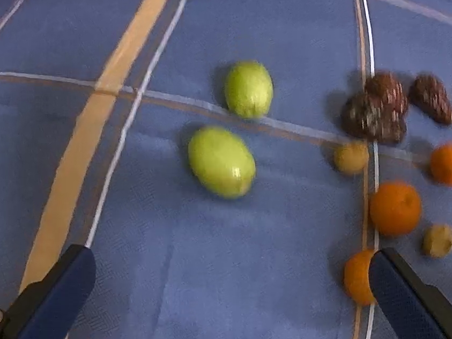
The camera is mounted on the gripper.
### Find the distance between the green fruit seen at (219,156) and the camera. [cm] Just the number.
21.1

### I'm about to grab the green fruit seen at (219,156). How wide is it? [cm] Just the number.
5.2

